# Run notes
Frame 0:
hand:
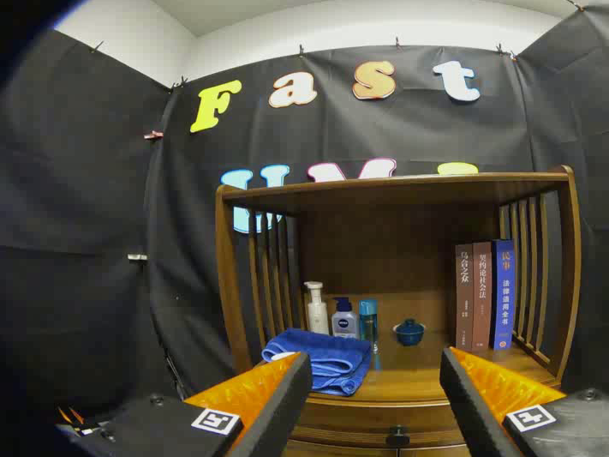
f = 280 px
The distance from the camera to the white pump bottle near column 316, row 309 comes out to 0.61 m.
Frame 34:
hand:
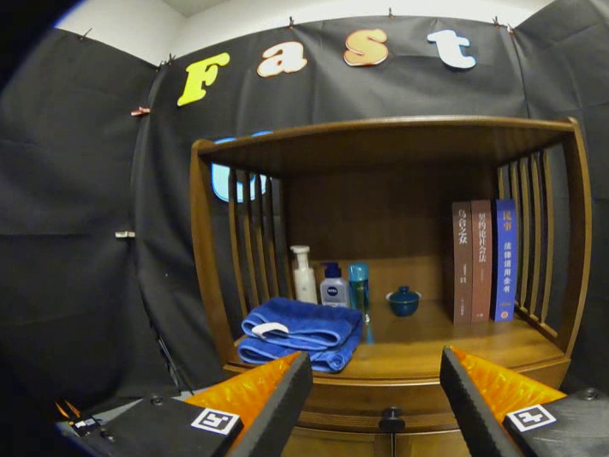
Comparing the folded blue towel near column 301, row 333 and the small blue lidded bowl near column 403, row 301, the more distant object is the small blue lidded bowl.
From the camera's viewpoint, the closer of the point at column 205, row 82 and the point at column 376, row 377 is the point at column 376, row 377.
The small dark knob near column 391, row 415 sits 0.30 m from the camera.
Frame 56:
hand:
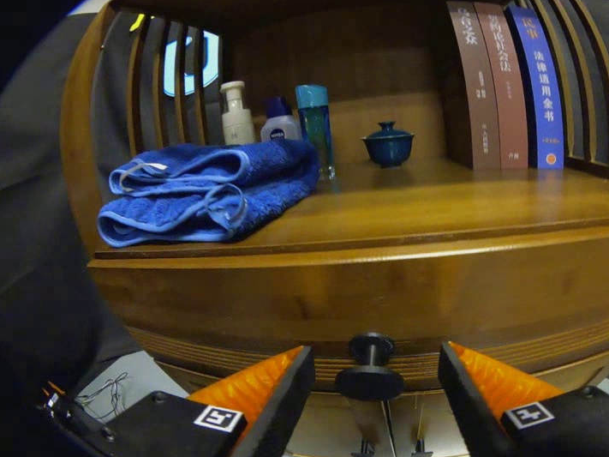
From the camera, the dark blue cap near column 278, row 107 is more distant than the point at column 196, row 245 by 0.19 m.
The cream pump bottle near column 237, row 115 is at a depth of 0.37 m.
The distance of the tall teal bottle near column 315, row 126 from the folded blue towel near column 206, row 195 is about 0.22 m.
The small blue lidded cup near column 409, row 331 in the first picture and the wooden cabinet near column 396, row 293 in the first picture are 0.15 m apart.
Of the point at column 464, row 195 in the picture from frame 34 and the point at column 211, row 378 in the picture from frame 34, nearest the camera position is the point at column 464, row 195 in the picture from frame 34.
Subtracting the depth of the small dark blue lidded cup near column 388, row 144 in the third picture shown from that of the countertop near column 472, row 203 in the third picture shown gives -0.17 m.
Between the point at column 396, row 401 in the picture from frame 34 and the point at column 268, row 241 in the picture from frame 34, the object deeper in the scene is the point at column 268, row 241 in the picture from frame 34.
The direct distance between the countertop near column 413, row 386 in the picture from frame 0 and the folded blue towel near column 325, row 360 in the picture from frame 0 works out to 0.16 m.
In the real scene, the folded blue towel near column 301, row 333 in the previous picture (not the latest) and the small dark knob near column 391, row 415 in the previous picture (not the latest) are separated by 0.20 m, point to point.
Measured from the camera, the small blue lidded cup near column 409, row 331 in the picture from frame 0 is 0.55 m away.
